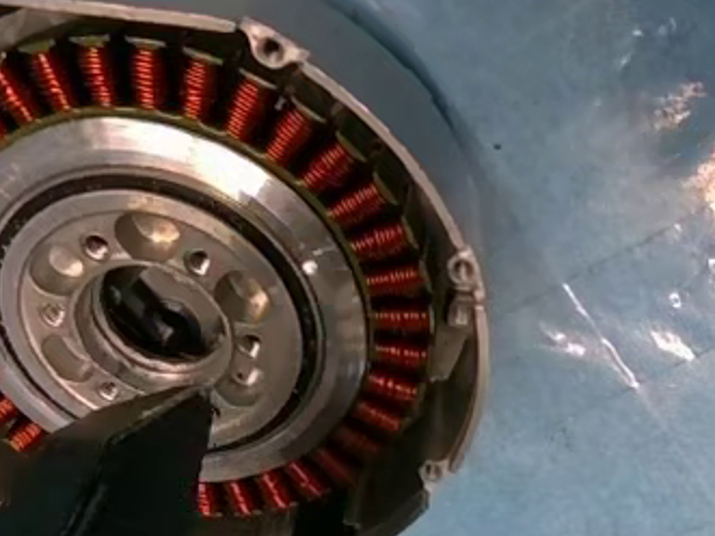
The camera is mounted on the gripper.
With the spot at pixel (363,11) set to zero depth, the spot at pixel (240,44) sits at -22 mm.
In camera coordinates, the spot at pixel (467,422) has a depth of 117 mm.
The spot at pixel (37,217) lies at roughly 116 mm from the camera.
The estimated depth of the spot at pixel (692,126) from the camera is 124 mm.
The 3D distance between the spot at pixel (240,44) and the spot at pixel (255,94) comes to 6 mm.
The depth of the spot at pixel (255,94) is 103 mm.
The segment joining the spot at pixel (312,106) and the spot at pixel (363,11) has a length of 27 mm.
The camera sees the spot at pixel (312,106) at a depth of 103 mm.
